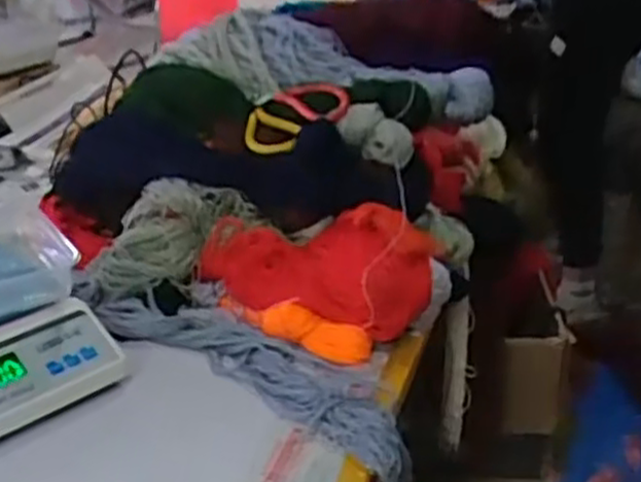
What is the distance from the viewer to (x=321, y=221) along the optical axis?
79.4 centimetres

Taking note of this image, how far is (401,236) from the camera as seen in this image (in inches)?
28.87

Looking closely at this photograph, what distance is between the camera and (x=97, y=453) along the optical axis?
589mm

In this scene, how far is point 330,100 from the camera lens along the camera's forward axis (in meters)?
0.86

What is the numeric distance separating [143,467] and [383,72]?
49.6 cm

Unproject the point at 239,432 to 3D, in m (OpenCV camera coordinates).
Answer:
(-0.065, 0.152, 0.620)

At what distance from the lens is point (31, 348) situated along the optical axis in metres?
0.65

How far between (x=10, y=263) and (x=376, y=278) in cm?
34.8

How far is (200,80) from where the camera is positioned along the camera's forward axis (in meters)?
0.92

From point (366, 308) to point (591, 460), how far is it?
826mm

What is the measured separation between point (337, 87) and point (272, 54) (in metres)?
0.15

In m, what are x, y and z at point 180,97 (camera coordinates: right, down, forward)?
(-0.150, -0.153, 0.856)

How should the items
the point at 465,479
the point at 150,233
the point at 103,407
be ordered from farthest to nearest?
the point at 465,479, the point at 150,233, the point at 103,407

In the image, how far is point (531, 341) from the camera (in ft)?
3.70

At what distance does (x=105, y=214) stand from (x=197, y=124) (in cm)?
17.1

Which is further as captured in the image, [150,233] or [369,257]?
[150,233]

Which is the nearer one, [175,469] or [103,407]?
[175,469]

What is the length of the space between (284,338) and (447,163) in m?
0.28

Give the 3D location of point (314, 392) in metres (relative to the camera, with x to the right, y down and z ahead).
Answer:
(-0.005, 0.124, 0.645)

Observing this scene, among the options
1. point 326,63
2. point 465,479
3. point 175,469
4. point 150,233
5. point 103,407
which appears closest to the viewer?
point 175,469

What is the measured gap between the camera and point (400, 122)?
817mm

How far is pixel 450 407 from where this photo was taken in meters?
0.93

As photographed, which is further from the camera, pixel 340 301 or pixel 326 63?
pixel 326 63
